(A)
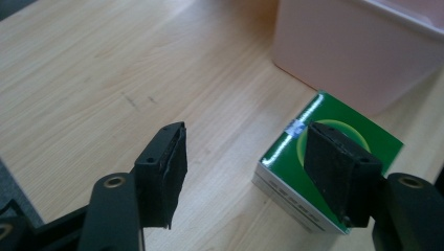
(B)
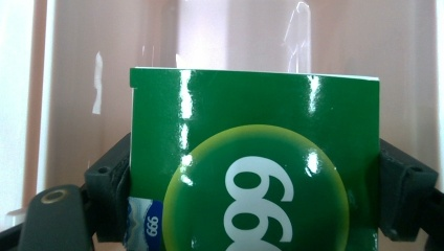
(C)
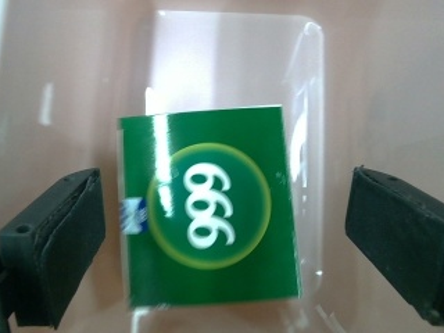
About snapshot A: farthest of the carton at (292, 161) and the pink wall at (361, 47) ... The pink wall.
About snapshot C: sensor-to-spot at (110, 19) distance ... 226 mm.
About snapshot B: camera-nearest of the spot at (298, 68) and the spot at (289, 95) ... The spot at (289, 95).
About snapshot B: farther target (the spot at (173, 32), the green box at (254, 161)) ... The spot at (173, 32).
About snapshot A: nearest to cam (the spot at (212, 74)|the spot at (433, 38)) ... The spot at (433, 38).
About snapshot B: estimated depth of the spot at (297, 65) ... 219 mm.
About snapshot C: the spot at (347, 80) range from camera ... 233 mm.
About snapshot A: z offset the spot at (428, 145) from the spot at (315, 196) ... 90 mm.
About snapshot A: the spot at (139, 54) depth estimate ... 325 mm.
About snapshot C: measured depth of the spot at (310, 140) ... 225 mm.
